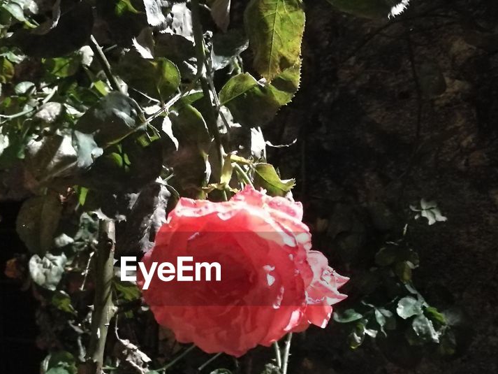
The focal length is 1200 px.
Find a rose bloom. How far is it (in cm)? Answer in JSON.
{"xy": [249, 274], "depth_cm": 53.8}
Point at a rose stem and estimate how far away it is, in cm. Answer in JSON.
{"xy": [93, 351], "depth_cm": 67.5}
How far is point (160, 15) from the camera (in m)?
0.587
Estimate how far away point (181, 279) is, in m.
0.547
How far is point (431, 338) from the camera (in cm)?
81.3
